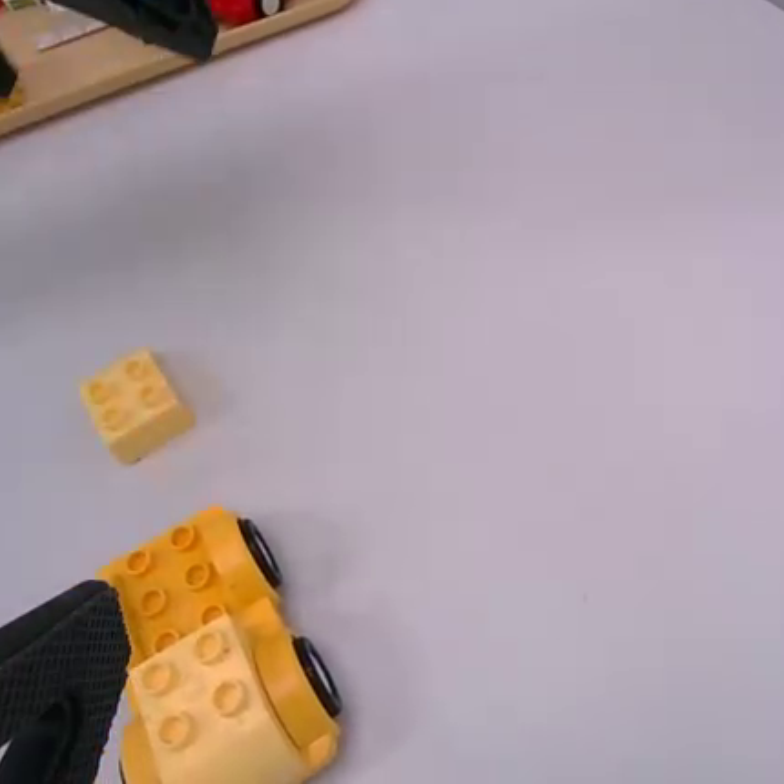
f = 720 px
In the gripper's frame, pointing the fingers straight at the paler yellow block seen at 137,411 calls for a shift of 0.13 meters left and 0.07 meters down.
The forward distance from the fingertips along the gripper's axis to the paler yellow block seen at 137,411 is 0.17 meters.
